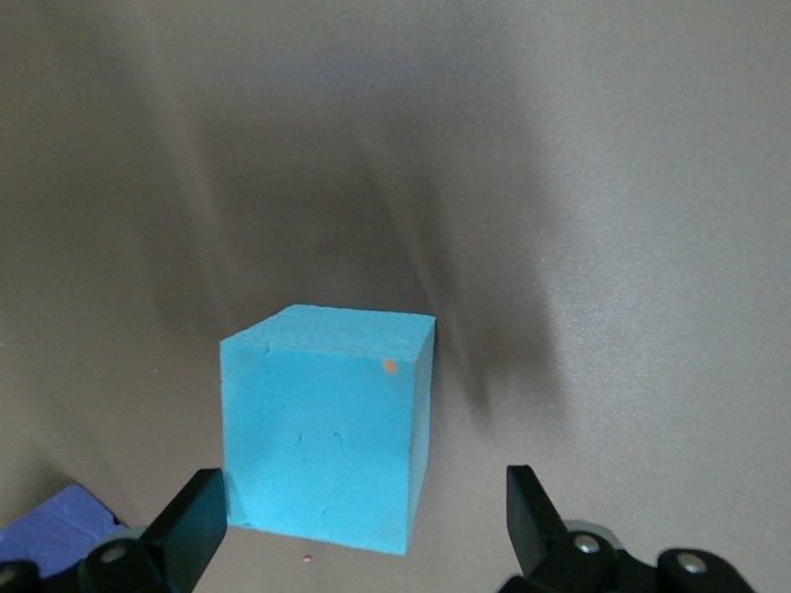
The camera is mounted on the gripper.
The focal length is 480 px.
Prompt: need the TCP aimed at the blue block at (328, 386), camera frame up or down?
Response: Up.

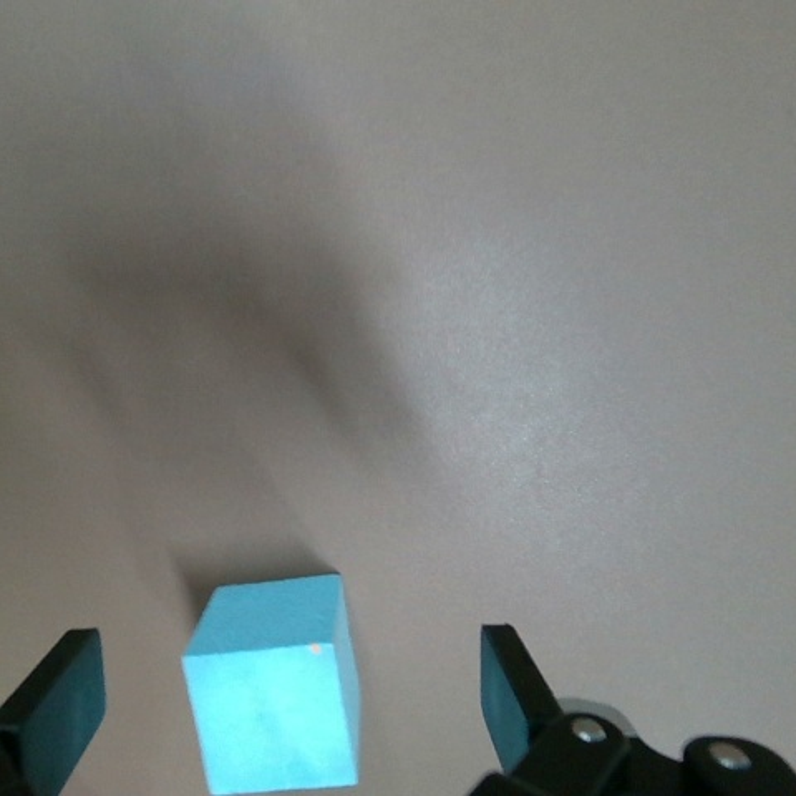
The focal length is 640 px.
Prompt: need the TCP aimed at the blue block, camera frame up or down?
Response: Down.

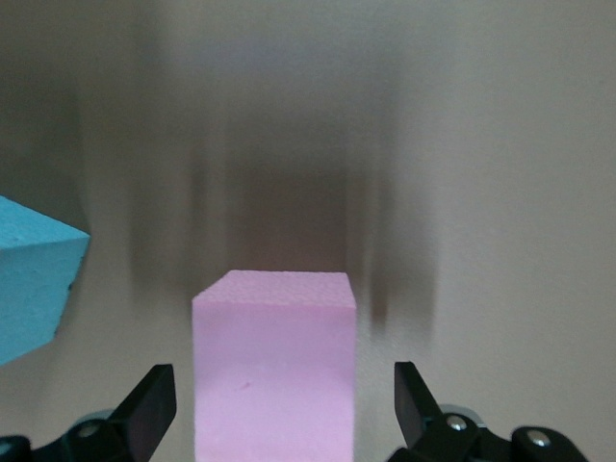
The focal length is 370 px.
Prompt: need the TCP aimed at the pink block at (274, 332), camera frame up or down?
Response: Up.

